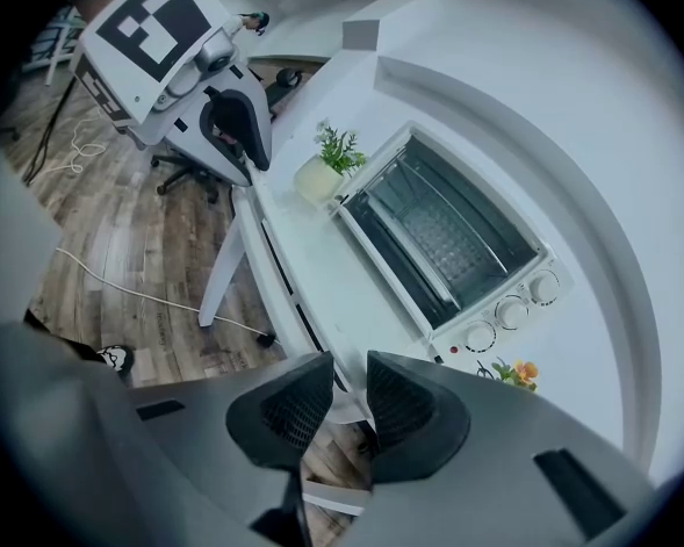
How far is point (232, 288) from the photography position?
35.89 inches

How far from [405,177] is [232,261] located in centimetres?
54.6

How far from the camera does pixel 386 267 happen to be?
32.1cm

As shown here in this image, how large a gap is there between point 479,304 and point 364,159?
43.2 cm

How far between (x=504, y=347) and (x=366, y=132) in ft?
3.68

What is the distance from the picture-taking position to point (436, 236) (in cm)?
47.6

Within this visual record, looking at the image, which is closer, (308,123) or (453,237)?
(453,237)

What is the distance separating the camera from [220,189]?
49.87 inches

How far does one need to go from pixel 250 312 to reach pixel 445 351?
37.38 inches

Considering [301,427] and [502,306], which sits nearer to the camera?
[301,427]

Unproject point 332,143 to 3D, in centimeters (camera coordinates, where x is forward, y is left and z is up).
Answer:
(31.8, 2.3, 27.4)

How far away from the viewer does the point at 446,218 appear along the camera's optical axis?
1.477ft

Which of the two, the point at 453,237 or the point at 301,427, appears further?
the point at 453,237

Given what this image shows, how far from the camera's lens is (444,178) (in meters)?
0.30

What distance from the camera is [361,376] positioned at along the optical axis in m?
0.11

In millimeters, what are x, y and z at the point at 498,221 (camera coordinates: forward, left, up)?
(229, -268, 89)

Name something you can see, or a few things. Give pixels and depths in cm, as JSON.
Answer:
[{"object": "toaster oven", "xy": [447, 236], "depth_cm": 45.4}, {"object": "door", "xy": [389, 250], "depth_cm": 33.7}]

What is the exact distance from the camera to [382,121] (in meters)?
0.77
